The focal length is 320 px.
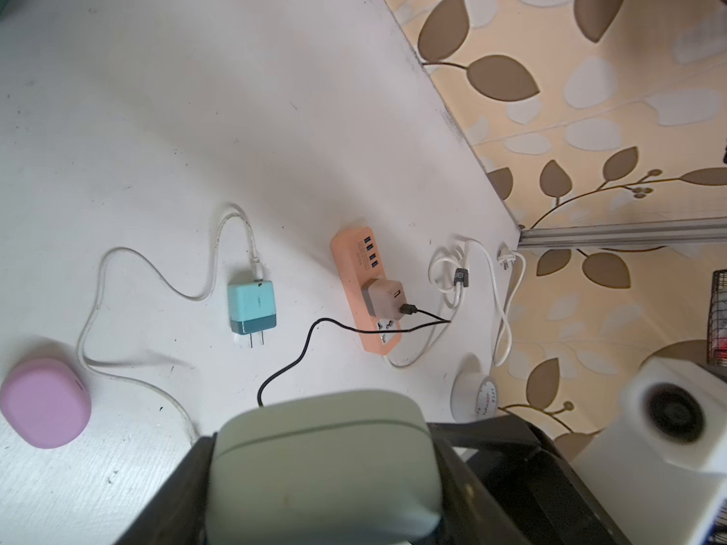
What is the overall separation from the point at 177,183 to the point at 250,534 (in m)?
0.273

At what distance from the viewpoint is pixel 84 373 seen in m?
0.220

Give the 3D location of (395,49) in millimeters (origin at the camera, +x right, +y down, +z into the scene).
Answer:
(43, -304, 477)

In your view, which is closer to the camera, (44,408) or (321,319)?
(44,408)

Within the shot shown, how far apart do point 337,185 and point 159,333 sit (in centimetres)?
25.3

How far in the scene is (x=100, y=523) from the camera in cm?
23.0

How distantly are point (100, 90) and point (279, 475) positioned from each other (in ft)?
0.969

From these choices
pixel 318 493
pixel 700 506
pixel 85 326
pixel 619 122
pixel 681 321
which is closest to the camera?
pixel 318 493

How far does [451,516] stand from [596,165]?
0.720 m

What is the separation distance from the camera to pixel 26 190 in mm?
194

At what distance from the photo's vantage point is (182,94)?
0.267m

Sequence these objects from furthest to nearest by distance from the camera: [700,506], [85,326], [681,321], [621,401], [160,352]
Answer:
1. [681,321]
2. [160,352]
3. [85,326]
4. [621,401]
5. [700,506]

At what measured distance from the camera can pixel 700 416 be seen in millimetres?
165

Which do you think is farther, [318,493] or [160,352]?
[160,352]

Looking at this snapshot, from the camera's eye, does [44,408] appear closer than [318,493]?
No

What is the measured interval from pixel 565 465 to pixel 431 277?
368mm

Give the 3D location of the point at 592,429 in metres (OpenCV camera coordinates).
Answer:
(0.417, 0.272, 0.659)

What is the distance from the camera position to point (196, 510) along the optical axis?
0.073 meters

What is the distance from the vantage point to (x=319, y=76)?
37.9 cm

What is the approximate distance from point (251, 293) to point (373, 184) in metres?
0.236

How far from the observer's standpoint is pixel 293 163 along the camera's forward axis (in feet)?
1.162

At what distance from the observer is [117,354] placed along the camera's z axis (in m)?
0.236

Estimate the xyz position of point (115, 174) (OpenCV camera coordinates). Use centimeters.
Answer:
(-19.7, -7.3, 23.2)
